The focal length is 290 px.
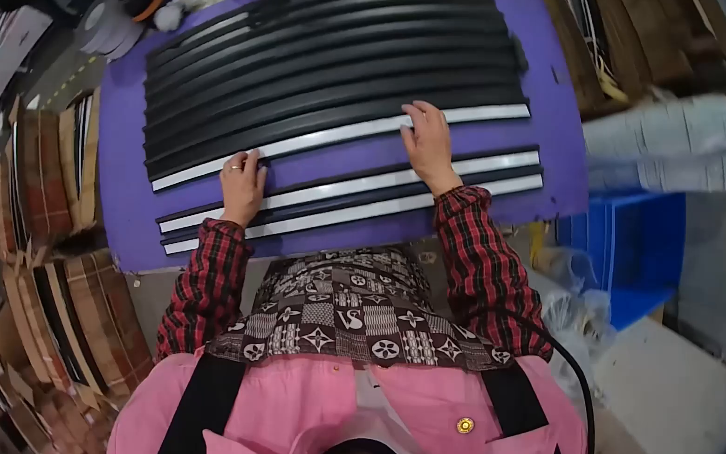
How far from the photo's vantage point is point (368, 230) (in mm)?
521

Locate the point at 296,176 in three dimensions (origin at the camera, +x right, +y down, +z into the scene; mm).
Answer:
(-121, -91, 505)

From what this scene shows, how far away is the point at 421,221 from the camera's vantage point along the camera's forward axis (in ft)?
1.690

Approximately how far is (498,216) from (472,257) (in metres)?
0.222

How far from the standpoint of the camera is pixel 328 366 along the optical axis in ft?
0.646

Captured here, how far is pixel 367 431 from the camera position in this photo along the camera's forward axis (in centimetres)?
16.0

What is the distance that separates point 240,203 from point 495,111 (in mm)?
475

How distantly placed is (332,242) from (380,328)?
1.055 feet

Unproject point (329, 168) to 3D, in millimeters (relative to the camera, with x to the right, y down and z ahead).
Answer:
(-60, -103, 498)

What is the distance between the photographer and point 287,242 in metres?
0.532

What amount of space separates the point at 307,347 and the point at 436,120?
339 mm

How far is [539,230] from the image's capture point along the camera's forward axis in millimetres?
1222

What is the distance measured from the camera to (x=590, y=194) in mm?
909

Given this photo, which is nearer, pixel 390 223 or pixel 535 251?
pixel 390 223

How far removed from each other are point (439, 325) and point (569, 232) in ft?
4.121

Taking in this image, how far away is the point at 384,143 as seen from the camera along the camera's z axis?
487 mm

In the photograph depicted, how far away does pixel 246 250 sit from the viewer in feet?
1.367

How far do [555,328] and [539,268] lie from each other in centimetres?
45.7

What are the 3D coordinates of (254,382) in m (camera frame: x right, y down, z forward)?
(-0.077, 0.112, 0.173)
